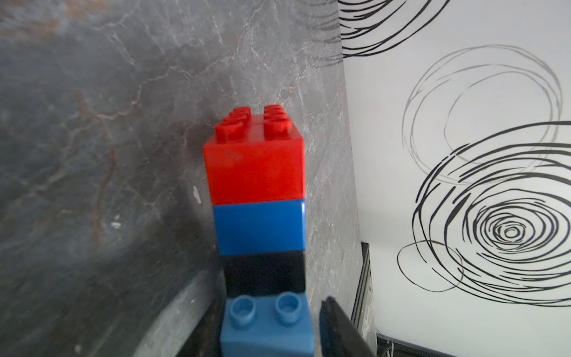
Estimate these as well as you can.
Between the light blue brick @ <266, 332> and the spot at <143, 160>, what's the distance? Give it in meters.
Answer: 0.073 m.
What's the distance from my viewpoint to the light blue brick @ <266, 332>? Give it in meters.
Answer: 0.080 m.
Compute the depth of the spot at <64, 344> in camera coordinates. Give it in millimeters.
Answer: 66 mm.
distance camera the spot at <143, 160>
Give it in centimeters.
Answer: 8.8 cm.
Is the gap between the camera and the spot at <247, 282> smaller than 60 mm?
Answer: No.
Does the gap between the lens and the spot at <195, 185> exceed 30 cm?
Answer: No.
